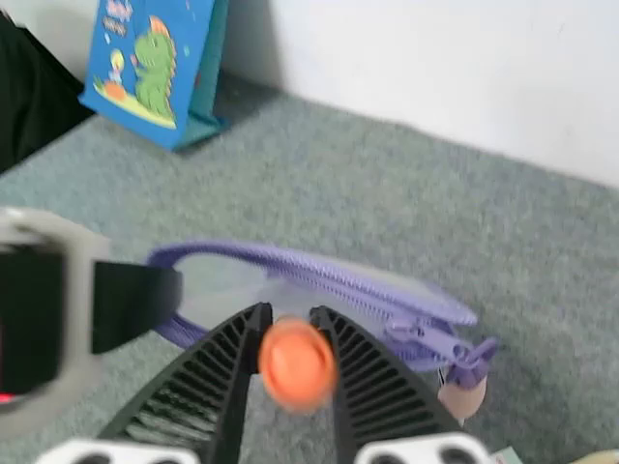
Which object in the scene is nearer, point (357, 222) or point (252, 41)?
point (357, 222)

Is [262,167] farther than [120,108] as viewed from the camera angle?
No

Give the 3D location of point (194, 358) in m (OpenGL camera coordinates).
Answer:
(-0.028, -0.028, -0.097)

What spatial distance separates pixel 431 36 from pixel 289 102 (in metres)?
0.20

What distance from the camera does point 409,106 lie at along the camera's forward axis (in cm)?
46.5

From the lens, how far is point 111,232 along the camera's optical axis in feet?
1.42

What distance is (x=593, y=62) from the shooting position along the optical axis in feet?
1.10

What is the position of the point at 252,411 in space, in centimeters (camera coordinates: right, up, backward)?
(-4.5, -12.2, -29.9)

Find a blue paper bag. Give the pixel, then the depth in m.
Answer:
(155,68), 0.496 m

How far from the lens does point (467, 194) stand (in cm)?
40.4

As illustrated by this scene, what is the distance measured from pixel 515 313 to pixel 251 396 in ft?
0.65

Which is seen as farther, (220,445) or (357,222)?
(357,222)

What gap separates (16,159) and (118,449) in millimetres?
693

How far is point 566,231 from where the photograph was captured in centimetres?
36.2

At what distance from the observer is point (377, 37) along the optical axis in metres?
0.43

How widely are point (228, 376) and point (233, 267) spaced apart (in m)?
0.29

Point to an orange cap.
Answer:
(295, 364)

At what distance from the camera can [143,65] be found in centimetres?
50.5

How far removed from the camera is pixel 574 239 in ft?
1.17
